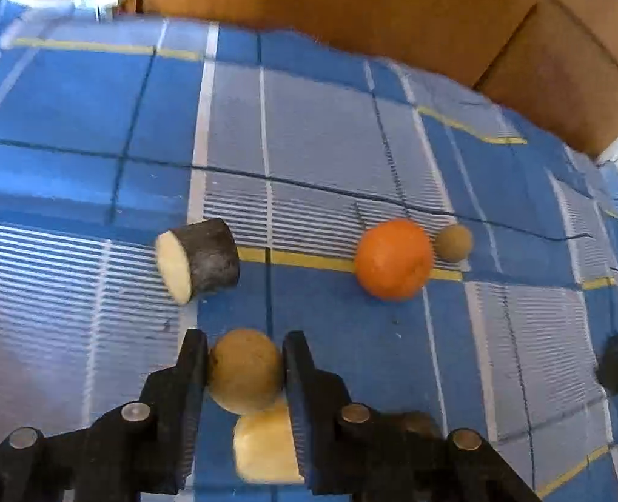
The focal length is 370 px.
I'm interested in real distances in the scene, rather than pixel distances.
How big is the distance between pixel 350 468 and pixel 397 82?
12.71 inches

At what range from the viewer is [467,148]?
1.024 feet

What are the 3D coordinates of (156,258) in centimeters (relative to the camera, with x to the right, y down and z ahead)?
(-6.6, 0.4, 15.3)

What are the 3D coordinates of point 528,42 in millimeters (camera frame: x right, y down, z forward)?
(277, -240, 340)

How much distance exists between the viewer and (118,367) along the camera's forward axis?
0.432ft

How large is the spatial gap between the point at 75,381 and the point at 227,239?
3.40 inches

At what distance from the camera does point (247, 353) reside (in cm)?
10.7

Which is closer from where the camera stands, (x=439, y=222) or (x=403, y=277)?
(x=403, y=277)

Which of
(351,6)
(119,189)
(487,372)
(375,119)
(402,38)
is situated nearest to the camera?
(119,189)

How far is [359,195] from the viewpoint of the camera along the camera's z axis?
22.9 cm

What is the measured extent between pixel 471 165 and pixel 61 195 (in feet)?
1.01

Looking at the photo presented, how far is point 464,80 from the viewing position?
15.41 inches

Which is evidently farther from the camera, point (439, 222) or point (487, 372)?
point (439, 222)

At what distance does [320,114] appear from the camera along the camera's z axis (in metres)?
0.25

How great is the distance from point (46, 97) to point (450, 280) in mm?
279

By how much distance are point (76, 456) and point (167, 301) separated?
0.318 ft

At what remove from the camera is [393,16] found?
12.29 inches

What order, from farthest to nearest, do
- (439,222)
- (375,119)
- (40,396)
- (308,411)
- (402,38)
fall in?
(402,38) → (375,119) → (439,222) → (40,396) → (308,411)

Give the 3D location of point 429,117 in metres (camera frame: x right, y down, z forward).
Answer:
(0.112, -0.117, 0.308)

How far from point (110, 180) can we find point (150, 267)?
5.3cm

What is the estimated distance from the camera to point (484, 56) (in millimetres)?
361

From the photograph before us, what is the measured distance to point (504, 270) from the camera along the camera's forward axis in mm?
254

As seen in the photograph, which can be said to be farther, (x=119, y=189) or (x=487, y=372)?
(x=487, y=372)
